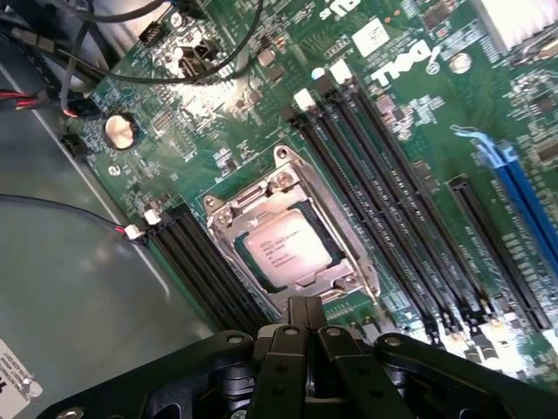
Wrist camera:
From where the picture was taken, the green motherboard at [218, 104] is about 19 centimeters away.
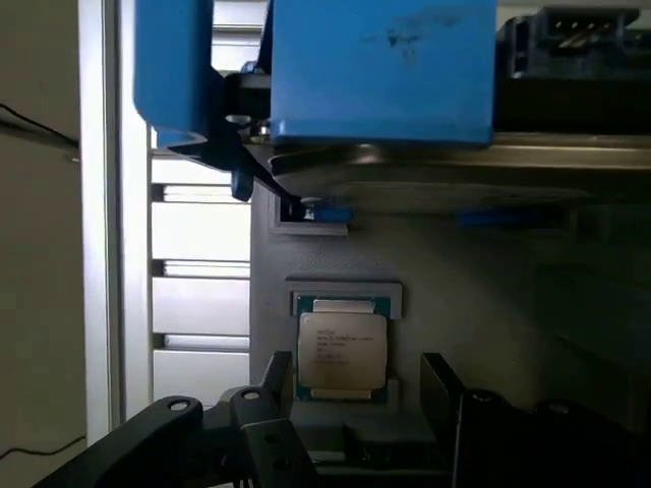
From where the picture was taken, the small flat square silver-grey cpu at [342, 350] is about 19 centimeters away.
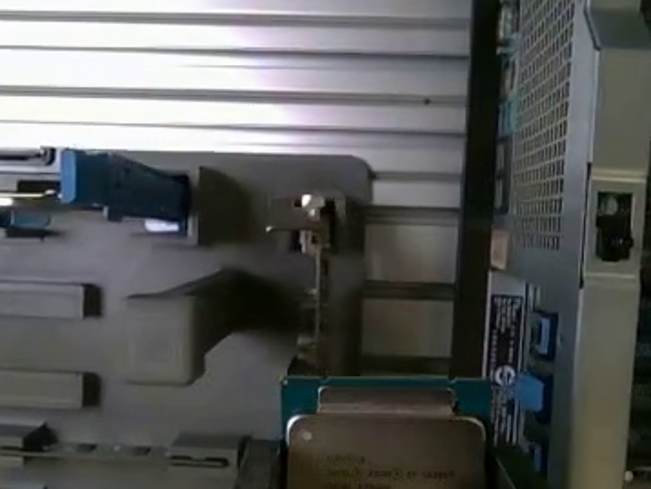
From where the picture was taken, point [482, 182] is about 35 centimeters away.
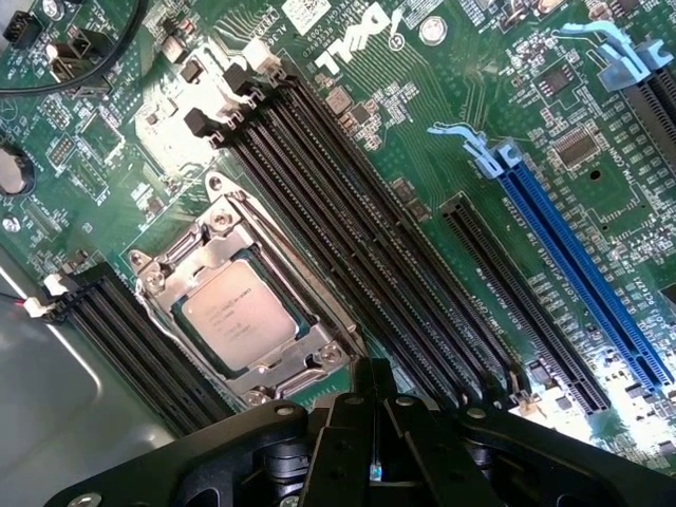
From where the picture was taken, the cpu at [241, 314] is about 17 centimeters away.
